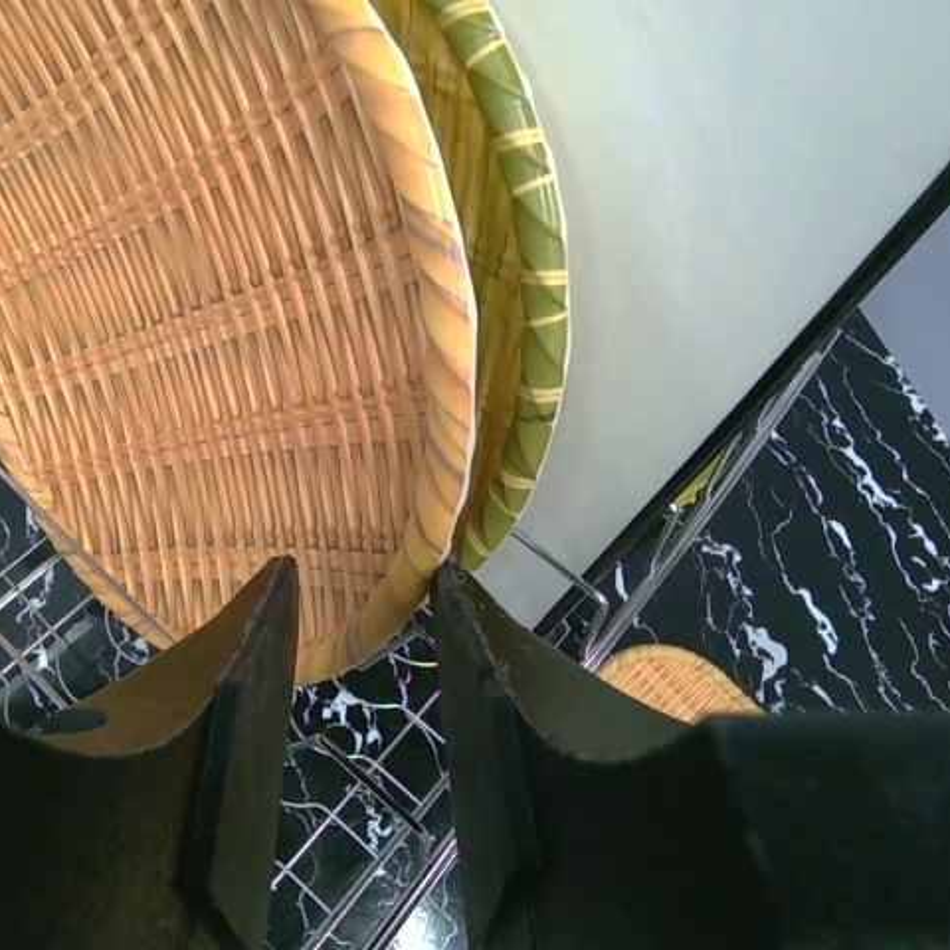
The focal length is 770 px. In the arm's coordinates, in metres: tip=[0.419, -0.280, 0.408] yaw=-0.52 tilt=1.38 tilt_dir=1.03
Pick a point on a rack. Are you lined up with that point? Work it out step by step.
Rack: at (367, 846)
Where the gripper would land if it went straight down: (370, 584)
Offset right in the picture ≈ 0.037 m
Offset up in the picture ≈ -0.019 m
Picture right, in the arm's axes = (cos(yaw), sin(yaw)) = (cos(-0.52), sin(-0.52)) = (0.868, -0.497)
Picture up, in the arm's axes = (-sin(yaw), cos(yaw)) = (0.497, 0.868)
Move = offset right * picture right + offset up * picture up = 0.037 * (0.868, -0.497) + (-0.019) * (0.497, 0.868) = (0.023, -0.035) m
Goal = tip + move = (0.419, -0.280) + (0.023, -0.035) = (0.442, -0.315) m
Length of the move = sqrt(0.023^2 + (-0.035)^2) = 0.042 m
Lined up (within 0.02 m)? 0.042 >= 0.02, so no
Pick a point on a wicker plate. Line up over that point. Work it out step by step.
Wicker plate: at (204, 278)
Where the gripper would land if it went straight down: (370, 584)
Offset right in the picture ≈ -0.040 m
Offset up in the picture ≈ 0.070 m
Picture right, in the arm's axes = (cos(yaw), sin(yaw)) = (cos(-0.52), sin(-0.52)) = (0.868, -0.497)
Picture up, in the arm's axes = (-sin(yaw), cos(yaw)) = (0.497, 0.868)
Move = offset right * picture right + offset up * picture up = -0.040 * (0.868, -0.497) + 0.070 * (0.497, 0.868) = (0.000, 0.081) m
Goal = tip + move = (0.419, -0.280) + (0.000, 0.081) = (0.419, -0.199) m
Length of the move = sqrt(0.000^2 + 0.081^2) = 0.081 m
Lined up before moving (within 0.02 m)? 0.081 >= 0.02, so no
